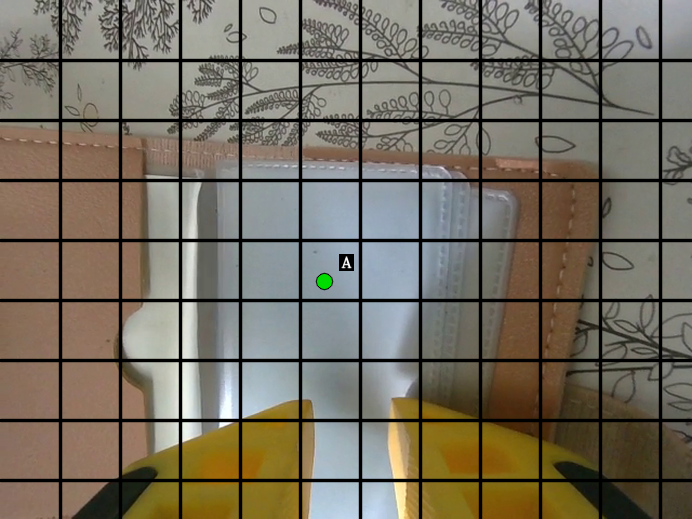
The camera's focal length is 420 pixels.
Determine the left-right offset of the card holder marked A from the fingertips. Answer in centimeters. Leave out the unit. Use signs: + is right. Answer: -0.7
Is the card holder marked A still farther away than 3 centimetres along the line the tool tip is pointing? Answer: No
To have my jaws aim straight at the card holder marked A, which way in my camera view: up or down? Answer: up
